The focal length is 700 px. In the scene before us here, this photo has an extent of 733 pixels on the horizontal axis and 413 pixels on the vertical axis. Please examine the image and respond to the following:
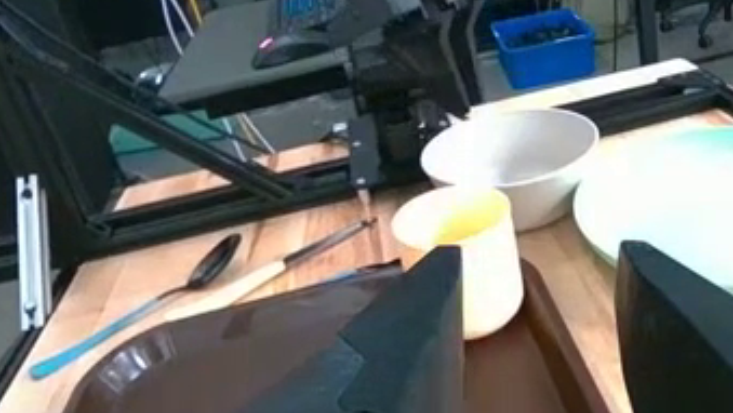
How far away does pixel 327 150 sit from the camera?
906mm

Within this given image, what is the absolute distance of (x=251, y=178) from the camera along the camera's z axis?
30.59 inches

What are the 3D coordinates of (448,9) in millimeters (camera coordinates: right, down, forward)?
(57, -136, 475)

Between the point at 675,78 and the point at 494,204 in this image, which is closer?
the point at 494,204

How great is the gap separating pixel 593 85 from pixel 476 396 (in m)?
0.568

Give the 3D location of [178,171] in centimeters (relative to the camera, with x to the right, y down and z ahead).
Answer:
(-24.4, -4.8, 97.5)

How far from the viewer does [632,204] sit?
0.615 m

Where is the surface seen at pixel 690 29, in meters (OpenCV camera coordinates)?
(1.648, -0.898, 3.320)

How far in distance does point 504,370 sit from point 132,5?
3789 millimetres

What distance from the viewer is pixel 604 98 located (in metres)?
0.808

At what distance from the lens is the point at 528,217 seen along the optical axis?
0.611 metres

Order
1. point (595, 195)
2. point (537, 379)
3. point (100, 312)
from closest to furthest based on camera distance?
point (537, 379)
point (595, 195)
point (100, 312)

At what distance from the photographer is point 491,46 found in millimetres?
3406

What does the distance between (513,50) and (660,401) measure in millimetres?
3243

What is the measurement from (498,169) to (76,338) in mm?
420

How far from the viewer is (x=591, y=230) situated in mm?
558

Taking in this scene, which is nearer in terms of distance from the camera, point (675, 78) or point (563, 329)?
point (563, 329)

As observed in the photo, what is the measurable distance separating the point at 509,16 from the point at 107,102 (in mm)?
2986

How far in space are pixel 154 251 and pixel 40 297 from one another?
0.110m

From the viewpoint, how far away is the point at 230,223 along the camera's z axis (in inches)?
30.82

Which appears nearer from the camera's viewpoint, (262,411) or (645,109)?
(262,411)

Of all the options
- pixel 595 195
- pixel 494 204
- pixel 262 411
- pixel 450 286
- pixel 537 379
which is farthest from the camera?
pixel 595 195

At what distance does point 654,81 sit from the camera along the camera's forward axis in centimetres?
86.7
